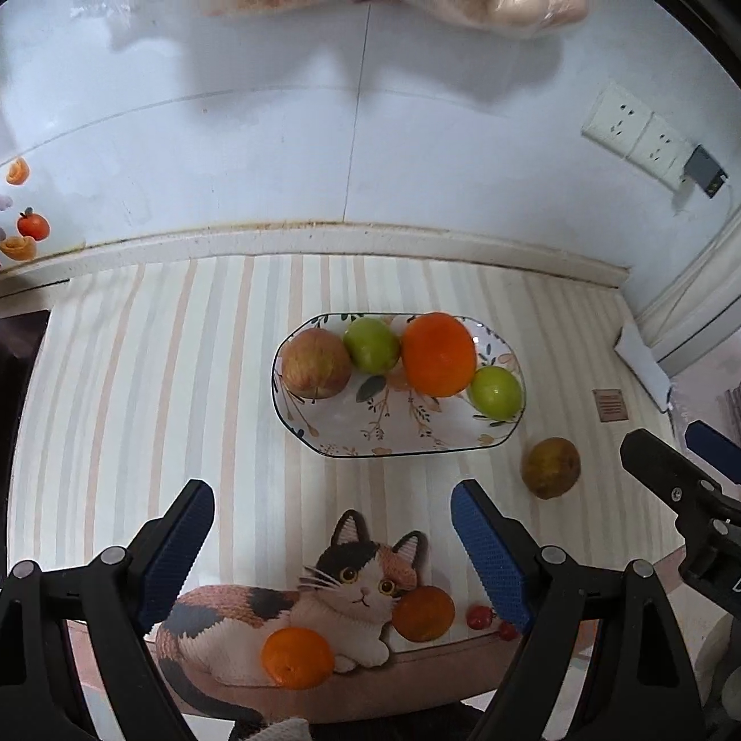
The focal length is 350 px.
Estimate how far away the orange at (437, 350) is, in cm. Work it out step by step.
Actual size ≈ 8.2 cm
Opposite edges: (432, 312), (444, 396)
Apparent size = √((444 − 432)² + (396 − 312)²) = 85 px
Depth = focal length × actual size / apparent size = 350 × 8.2 / 85 = 33.8 cm
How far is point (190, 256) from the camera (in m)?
0.426
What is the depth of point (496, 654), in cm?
25.6
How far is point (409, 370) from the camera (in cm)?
33.2
